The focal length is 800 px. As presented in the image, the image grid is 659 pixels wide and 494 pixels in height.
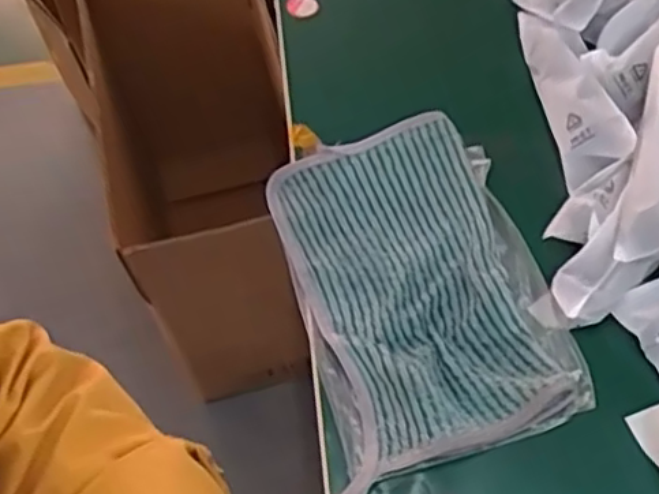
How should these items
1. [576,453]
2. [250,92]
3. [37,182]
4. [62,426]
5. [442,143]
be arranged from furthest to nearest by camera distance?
[37,182] → [250,92] → [442,143] → [576,453] → [62,426]

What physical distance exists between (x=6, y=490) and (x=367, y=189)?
0.276 m

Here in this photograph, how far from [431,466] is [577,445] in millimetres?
82

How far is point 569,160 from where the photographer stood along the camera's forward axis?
0.516 metres

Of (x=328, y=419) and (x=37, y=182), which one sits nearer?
(x=328, y=419)

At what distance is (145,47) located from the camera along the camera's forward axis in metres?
1.418

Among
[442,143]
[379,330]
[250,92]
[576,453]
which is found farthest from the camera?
[250,92]

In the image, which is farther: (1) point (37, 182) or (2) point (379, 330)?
(1) point (37, 182)

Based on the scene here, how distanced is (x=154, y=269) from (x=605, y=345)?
102.4 centimetres

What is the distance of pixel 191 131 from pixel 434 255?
3.728 ft

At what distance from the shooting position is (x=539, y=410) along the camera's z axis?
42.4 centimetres

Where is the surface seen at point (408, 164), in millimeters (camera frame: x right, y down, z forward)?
(53, -53, 524)

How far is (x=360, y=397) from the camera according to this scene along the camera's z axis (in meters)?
0.442

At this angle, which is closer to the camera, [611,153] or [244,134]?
[611,153]

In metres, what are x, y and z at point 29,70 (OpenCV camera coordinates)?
(-0.605, -0.354, 1.751)

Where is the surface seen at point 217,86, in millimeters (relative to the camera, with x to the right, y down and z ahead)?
(-194, -282, 1494)

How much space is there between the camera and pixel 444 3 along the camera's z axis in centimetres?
68.3

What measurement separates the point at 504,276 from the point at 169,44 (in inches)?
42.22

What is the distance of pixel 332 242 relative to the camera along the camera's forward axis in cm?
51.0

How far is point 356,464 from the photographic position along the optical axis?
42.4cm

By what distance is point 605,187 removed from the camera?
490 mm

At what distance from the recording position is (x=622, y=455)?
410 millimetres

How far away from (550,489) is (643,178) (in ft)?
0.645
